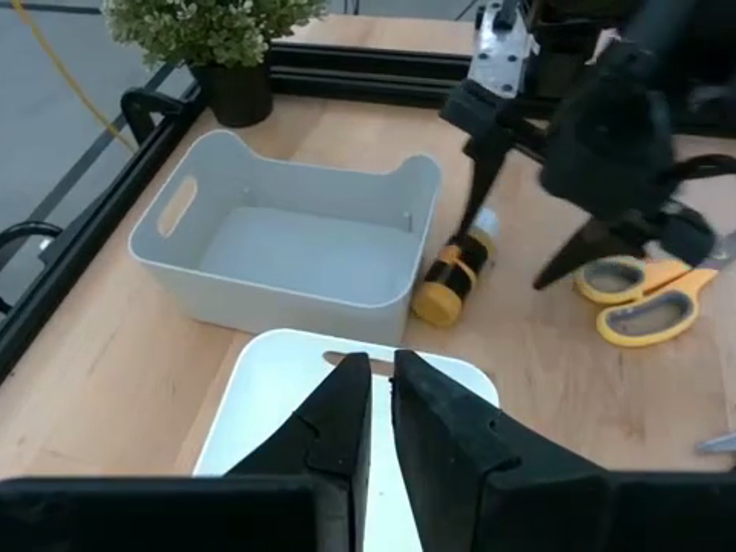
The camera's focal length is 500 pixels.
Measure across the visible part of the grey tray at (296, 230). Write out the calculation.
Real span ≈ 21.5 cm
Opposite edges: (140, 219), (424, 254)
Span in the image = √((424 - 140)² + (254 - 219)²) = 286 px
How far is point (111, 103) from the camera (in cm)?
212.6
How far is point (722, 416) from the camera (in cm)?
30.4
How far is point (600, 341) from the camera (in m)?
0.34
